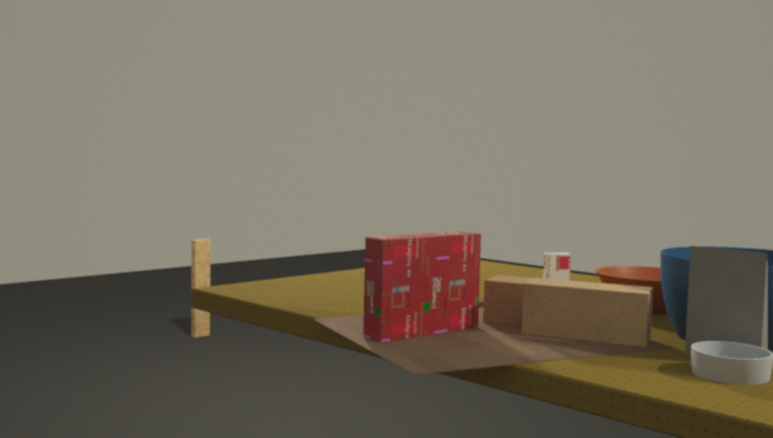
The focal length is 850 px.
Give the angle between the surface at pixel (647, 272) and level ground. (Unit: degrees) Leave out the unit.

59

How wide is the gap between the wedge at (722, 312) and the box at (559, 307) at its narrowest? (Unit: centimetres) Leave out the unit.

4

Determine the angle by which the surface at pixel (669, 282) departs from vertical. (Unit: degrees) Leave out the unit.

8

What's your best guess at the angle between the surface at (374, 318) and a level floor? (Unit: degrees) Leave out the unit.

90

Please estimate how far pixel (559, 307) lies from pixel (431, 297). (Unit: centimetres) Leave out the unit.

14

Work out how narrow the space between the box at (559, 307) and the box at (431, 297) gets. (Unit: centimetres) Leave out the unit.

6

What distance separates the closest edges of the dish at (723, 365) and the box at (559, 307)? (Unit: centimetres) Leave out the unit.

8

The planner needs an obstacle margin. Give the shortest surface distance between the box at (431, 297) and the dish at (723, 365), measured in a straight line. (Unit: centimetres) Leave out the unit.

25

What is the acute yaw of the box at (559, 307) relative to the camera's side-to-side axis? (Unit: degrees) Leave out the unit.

23

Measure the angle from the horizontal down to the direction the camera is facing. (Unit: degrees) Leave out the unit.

5

